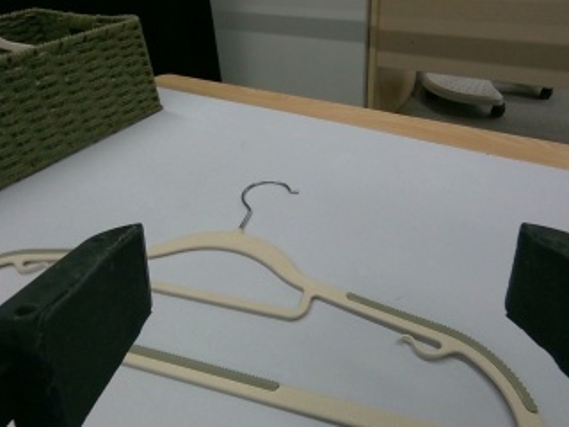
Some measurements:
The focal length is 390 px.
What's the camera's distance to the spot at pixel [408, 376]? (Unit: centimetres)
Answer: It's 21.6 centimetres away.
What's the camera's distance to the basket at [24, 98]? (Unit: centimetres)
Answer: It's 40.5 centimetres away.
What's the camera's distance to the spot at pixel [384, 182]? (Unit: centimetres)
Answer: It's 36.6 centimetres away.
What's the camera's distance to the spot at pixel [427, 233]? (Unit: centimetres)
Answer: It's 30.6 centimetres away.
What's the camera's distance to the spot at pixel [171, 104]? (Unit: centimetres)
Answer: It's 56.6 centimetres away.
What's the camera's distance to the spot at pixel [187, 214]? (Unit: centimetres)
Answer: It's 35.3 centimetres away.
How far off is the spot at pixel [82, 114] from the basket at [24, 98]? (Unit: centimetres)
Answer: Approximately 6.3 centimetres.
